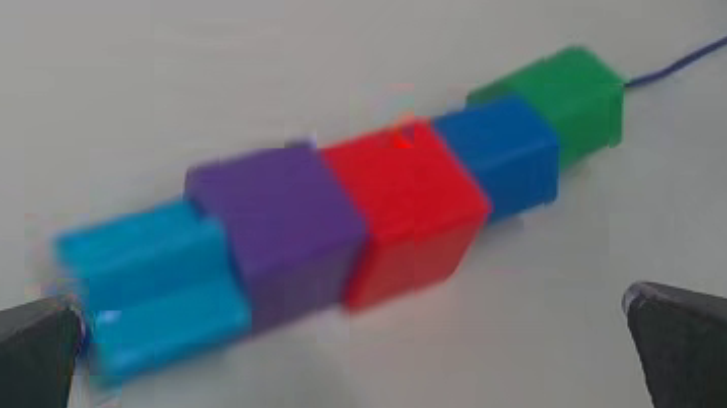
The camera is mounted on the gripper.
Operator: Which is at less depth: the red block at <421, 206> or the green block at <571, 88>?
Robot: red block
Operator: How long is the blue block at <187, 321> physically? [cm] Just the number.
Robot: 3.2
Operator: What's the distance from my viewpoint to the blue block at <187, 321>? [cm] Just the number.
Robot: 16.3
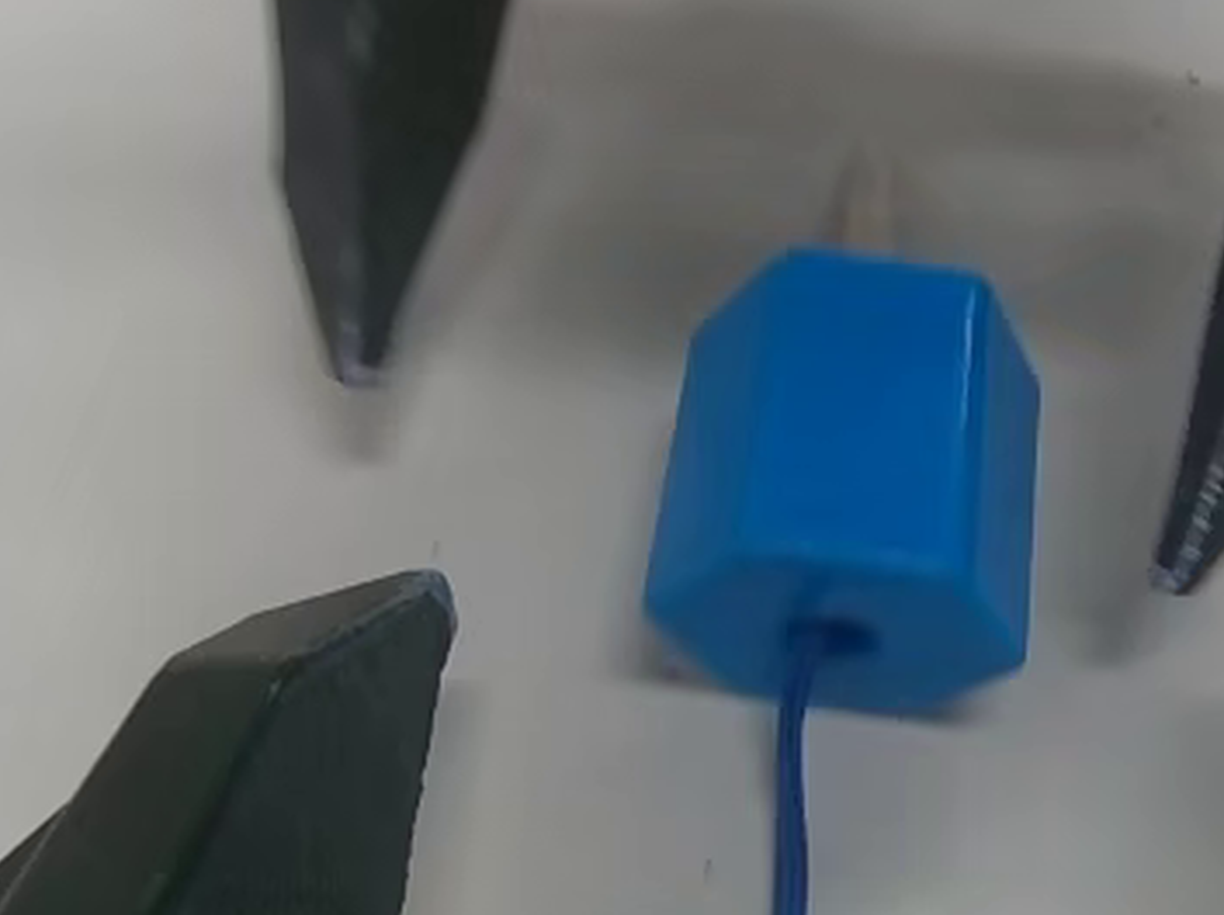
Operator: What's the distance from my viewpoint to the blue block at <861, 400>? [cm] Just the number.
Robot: 11.0
